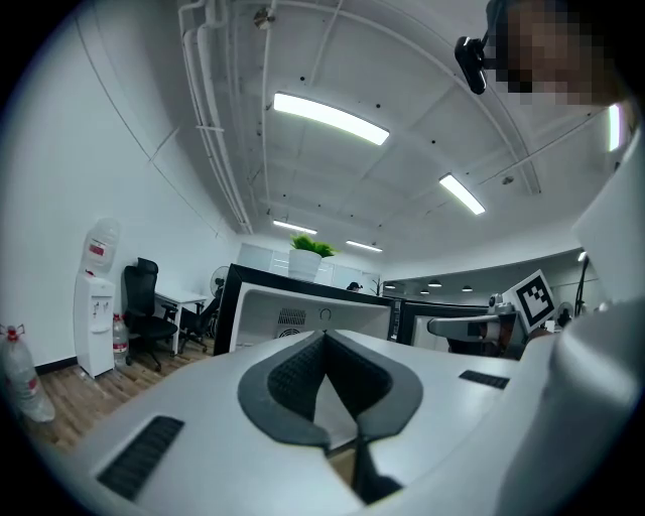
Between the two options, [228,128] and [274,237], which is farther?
[274,237]

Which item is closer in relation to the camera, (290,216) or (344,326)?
(344,326)

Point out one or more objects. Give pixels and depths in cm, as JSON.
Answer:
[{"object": "fridge", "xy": [302, 307], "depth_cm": 47.0}]

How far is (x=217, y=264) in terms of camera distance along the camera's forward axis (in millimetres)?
3396

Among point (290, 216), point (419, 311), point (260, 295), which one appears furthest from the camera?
point (290, 216)

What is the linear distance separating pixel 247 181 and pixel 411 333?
12.472 ft

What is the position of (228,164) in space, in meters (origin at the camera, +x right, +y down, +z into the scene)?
(-1.401, -1.385, 1.838)

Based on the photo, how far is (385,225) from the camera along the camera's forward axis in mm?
4618

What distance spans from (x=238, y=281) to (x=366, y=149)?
119.35 inches

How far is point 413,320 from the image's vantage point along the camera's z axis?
34.0 cm

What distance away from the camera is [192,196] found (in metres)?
1.966

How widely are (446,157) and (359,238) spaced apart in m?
3.716

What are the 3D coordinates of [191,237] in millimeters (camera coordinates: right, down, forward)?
(-2313, -363, 2196)

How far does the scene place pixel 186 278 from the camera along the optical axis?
2170mm

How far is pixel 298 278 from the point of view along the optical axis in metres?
0.445

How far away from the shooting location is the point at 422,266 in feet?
13.705

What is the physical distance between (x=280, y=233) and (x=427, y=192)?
14.401 feet

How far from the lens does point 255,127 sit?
2072 mm
